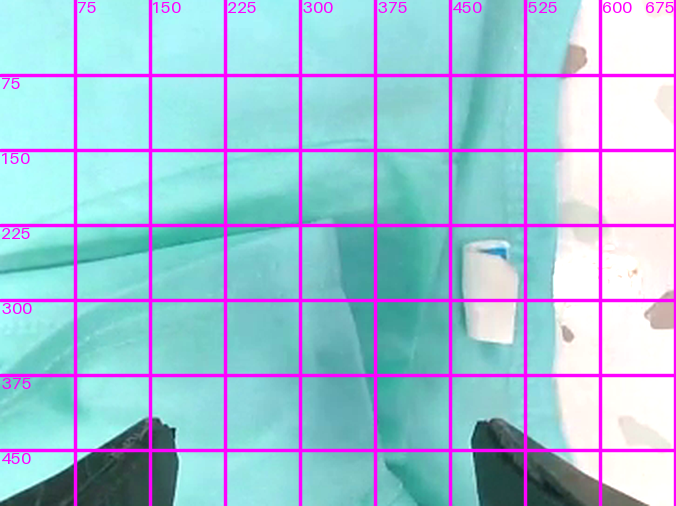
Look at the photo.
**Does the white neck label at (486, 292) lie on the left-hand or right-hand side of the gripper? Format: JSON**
{"result": "right"}

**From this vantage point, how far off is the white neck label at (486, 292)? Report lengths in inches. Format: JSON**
{"result_in": 8.1}

